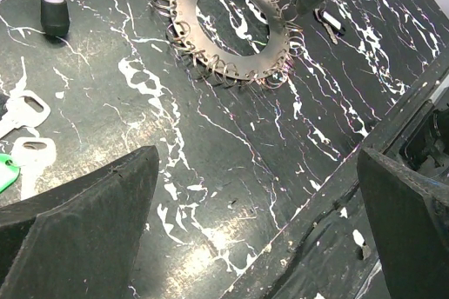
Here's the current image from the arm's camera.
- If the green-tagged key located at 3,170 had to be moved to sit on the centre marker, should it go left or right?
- Right
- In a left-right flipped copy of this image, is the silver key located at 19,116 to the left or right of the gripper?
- Right
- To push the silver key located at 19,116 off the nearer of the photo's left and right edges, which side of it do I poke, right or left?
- Right
